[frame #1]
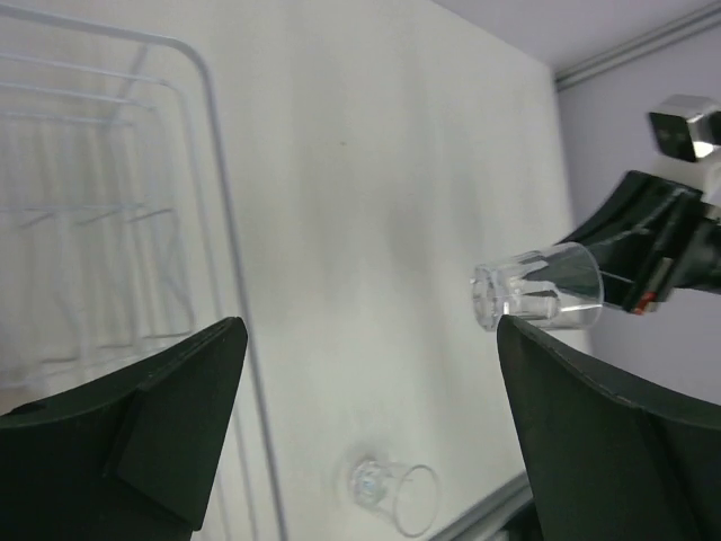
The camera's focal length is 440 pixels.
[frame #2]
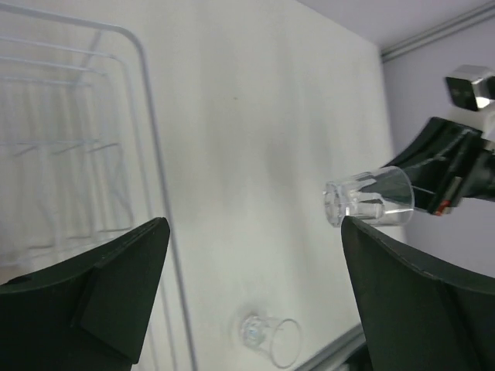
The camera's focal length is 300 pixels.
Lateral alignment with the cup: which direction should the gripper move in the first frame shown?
Right.
